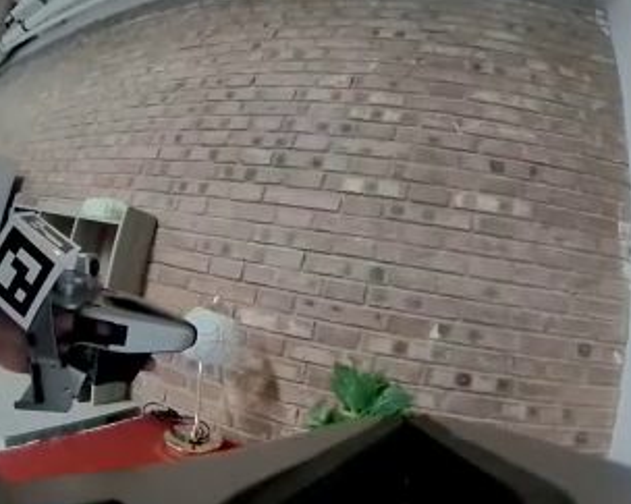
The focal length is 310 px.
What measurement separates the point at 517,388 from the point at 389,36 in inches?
47.40

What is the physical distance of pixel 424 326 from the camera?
0.74 metres

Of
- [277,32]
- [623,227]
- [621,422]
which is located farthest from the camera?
[277,32]

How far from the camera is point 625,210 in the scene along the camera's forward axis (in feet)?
1.96

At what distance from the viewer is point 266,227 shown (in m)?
0.94

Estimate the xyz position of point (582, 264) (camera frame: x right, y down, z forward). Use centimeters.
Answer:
(69.1, 3.0, 62.1)

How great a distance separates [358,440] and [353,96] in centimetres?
103.0

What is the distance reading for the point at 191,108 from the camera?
3.818 feet

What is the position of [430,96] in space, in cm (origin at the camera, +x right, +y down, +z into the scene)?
(33.5, -49.1, 86.4)

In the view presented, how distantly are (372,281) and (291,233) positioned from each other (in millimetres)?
273

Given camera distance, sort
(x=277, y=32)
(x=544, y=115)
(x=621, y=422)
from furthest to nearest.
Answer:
1. (x=277, y=32)
2. (x=544, y=115)
3. (x=621, y=422)

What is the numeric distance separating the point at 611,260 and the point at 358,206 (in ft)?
2.40

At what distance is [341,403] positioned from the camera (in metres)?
0.67

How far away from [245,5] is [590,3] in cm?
149.7

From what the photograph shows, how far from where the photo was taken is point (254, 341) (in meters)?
0.88

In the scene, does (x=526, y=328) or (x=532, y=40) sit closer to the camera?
(x=526, y=328)

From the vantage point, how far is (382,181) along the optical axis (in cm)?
85.3

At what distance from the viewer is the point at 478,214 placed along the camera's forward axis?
745 mm

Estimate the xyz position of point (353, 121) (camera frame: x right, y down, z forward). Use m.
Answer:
(0.105, -0.405, 0.926)

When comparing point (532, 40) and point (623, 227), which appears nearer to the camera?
point (623, 227)

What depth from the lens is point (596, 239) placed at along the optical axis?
61.7 cm

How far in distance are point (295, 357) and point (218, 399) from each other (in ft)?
0.91

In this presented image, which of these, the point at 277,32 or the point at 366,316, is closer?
the point at 366,316
